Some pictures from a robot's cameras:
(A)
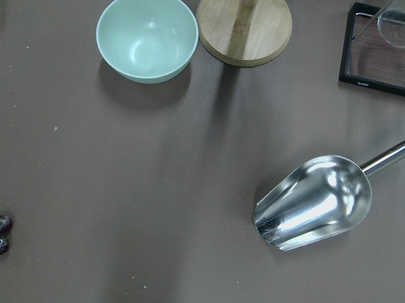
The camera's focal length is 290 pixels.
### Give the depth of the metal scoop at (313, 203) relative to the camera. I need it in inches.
14.9

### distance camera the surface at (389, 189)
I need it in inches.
16.1

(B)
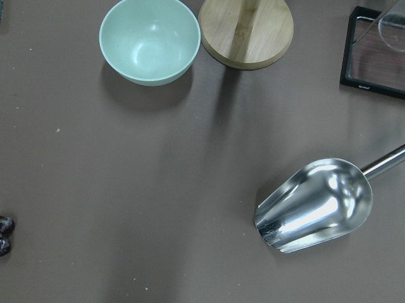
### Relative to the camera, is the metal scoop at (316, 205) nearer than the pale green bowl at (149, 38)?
yes

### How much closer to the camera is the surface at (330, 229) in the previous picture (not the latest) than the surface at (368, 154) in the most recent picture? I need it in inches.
2.2

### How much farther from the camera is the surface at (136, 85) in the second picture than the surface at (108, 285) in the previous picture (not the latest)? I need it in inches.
2.6

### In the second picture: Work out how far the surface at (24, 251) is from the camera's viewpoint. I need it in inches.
14.7

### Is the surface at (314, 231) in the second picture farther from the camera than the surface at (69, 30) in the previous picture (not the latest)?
no

